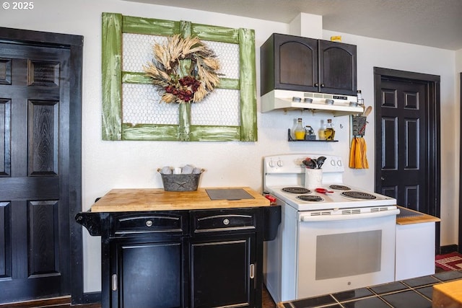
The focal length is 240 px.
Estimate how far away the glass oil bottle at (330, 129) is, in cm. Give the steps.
Edge pixels: (329, 118), (329, 140)
True size ≈ 21.5 cm
Size in pixels = 140 - 118 = 22 px
Depth = focal length * true size / size in pixels = 240 * 21.5 / 22 = 234.5 cm
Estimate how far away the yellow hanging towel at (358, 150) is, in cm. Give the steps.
Edge pixels: (359, 136), (358, 169)
True size ≈ 32.9 cm
Size in pixels = sqrt((359 - 358)^2 + (169 - 136)^2) = 33 px
Depth = focal length * true size / size in pixels = 240 * 32.9 / 33 = 239.3 cm
